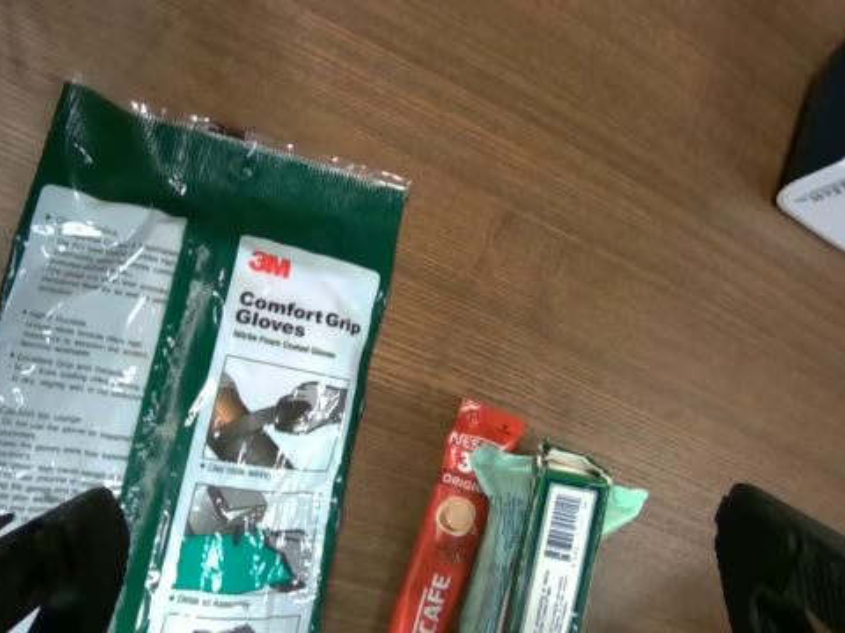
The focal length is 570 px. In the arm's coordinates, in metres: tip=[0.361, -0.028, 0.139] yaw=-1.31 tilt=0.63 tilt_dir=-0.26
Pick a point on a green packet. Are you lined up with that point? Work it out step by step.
Green packet: pixel (196, 287)
Where the gripper would land, going straight down: (303, 428)
Error right in the image ≈ -0.042 m
Error up in the image ≈ 0.054 m
Image right, in the arm's axes = (cos(yaw), sin(yaw)) = (cos(-1.31), sin(-1.31)) = (0.258, -0.966)
Image up, in the arm's axes = (-sin(yaw), cos(yaw)) = (0.966, 0.258)
Move = error right · image right + error up · image up = -0.042 · (0.258, -0.966) + 0.054 · (0.966, 0.258) = (0.041, 0.055) m
New position = tip + move = (0.361, -0.028) + (0.041, 0.055) = (0.402, 0.027) m
Length of the move = √(0.041² + 0.055²) = 0.069 m
Lined up (within 0.02 m)? 0.069 ≥ 0.02, so no
